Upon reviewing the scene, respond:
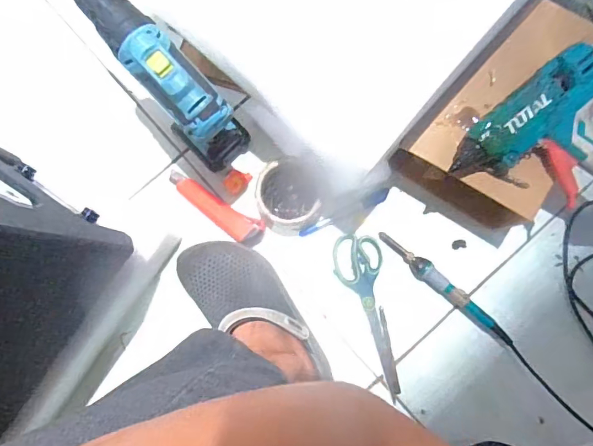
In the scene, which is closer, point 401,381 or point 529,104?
point 529,104

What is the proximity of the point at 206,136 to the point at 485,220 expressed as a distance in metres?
0.379

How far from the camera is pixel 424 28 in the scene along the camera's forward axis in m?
0.563

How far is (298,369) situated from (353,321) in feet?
0.343

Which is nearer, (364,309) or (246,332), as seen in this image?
(246,332)

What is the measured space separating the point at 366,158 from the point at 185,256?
26.6 centimetres

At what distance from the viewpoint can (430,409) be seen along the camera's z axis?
1.808ft

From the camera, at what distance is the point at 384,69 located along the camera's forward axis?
1.891 ft

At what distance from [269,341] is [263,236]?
5.78 inches

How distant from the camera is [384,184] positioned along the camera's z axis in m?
0.585

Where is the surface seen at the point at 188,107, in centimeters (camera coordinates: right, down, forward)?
(-10.3, -11.0, 41.9)

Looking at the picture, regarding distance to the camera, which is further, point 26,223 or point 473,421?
point 473,421

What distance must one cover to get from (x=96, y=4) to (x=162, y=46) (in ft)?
0.248

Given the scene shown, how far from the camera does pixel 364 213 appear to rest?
1.919 feet

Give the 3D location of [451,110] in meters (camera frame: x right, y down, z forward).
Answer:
(0.177, -0.129, 0.504)

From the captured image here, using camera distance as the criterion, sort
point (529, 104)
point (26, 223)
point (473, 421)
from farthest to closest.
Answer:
1. point (473, 421)
2. point (529, 104)
3. point (26, 223)

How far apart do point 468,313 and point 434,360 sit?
0.245ft

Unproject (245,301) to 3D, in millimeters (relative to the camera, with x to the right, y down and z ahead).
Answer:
(-63, 97, 547)

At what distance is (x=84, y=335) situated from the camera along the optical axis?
49.5 centimetres

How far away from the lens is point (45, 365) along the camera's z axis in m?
0.451

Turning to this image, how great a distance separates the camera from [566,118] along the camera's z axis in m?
0.458

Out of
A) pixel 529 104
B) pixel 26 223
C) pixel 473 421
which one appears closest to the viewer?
pixel 26 223

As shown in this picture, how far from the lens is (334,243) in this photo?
1.921ft
